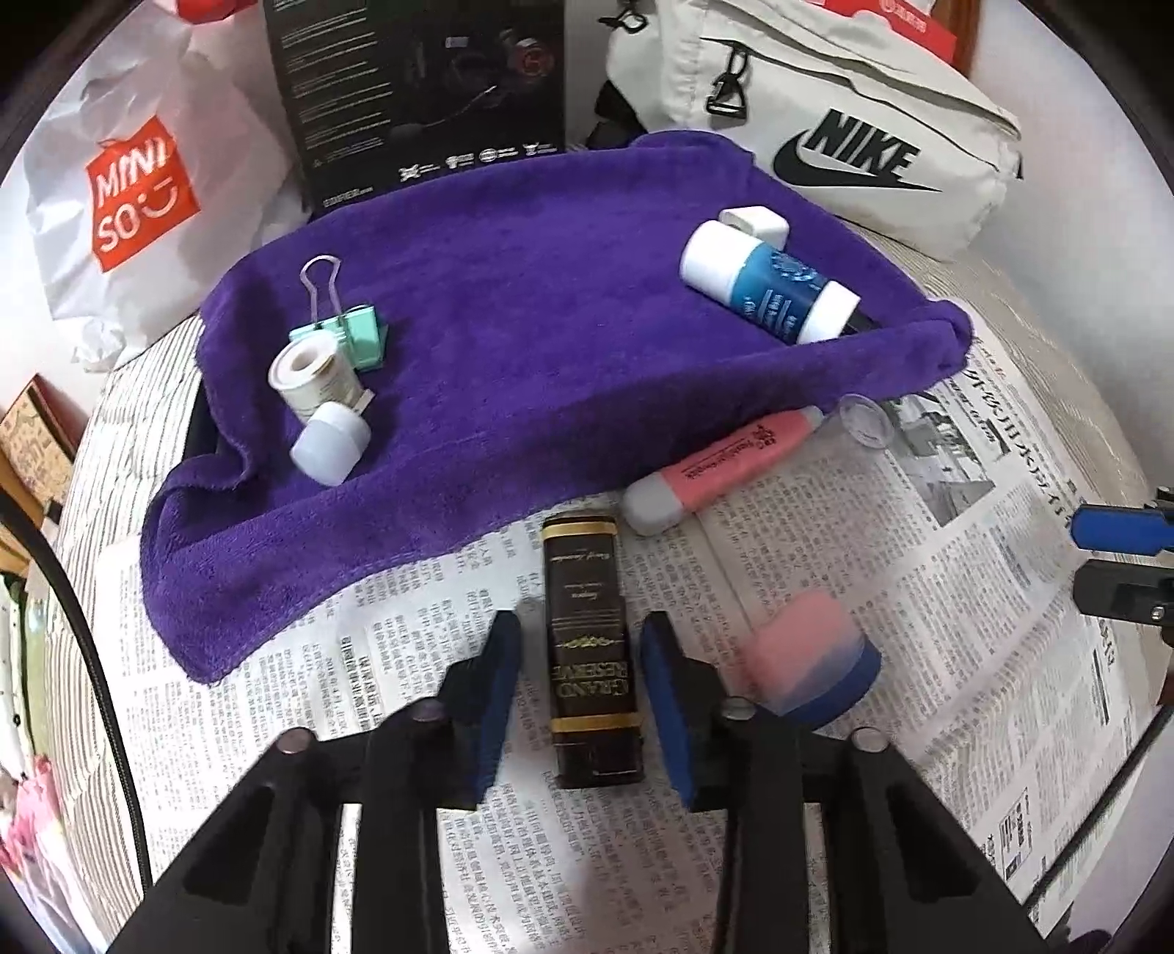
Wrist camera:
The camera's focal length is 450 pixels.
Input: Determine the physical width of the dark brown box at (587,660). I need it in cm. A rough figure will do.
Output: 2
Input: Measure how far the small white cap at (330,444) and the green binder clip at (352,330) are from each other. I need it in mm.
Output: 62
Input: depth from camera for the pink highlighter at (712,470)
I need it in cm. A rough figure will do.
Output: 14
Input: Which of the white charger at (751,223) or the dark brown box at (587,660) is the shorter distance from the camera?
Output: dark brown box
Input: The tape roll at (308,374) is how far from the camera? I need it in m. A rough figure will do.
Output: 0.13
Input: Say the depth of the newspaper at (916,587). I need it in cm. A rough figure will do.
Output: 13
